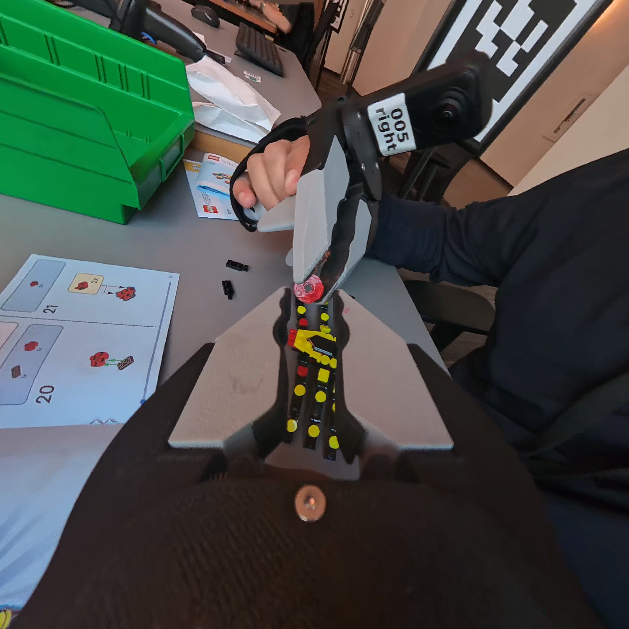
* **deeper object, the spot at (586, 420) vs the spot at (536, 155):** The spot at (536, 155)
* **the spot at (380, 354) z distance from camera:** 9.0 centimeters
* **the spot at (554, 402) depth estimate:** 23.5 centimeters
* **estimated 3D distance, the spot at (68, 410) to the spot at (97, 216):** 18.6 centimeters
